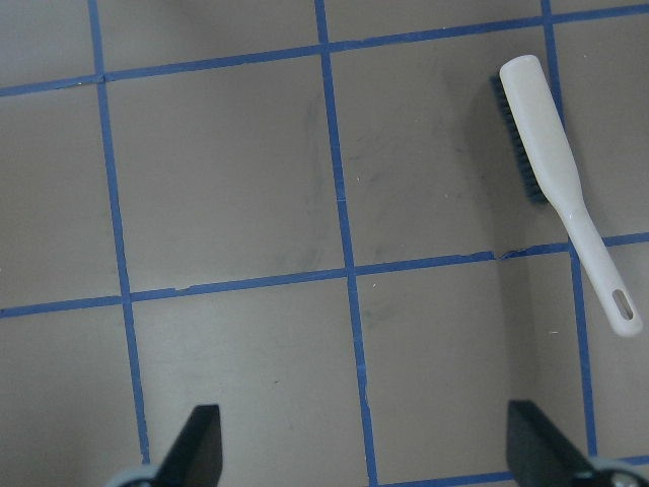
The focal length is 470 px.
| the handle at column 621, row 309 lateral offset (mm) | 246 to the right |
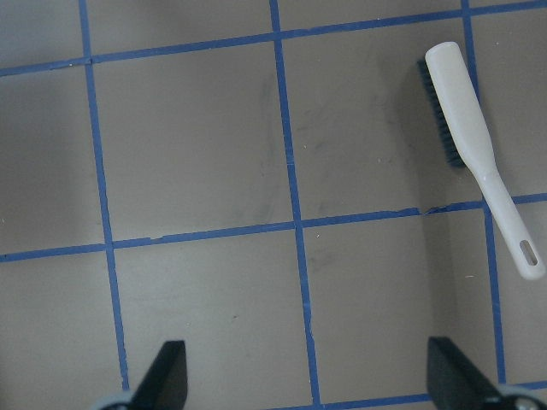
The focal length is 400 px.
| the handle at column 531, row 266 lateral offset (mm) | 250 to the right |
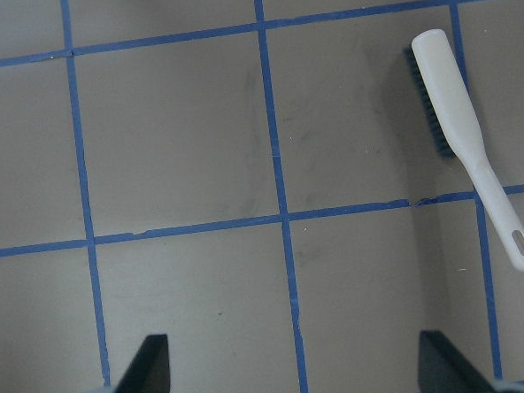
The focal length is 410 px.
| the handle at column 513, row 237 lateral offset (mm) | 243 to the right |
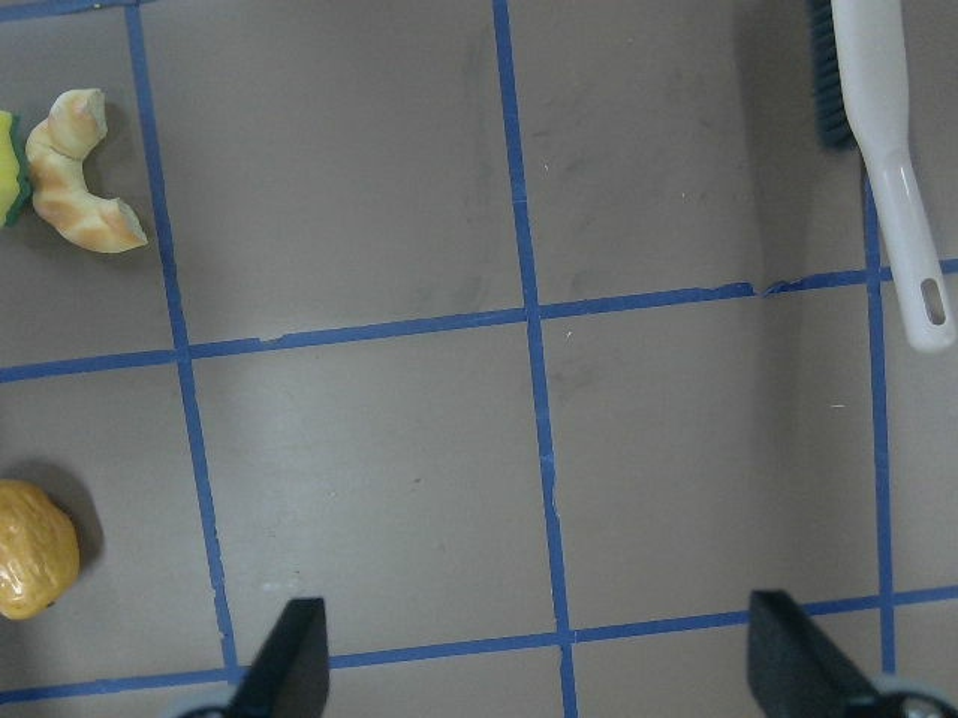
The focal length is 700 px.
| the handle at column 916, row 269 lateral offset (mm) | 240 to the right |
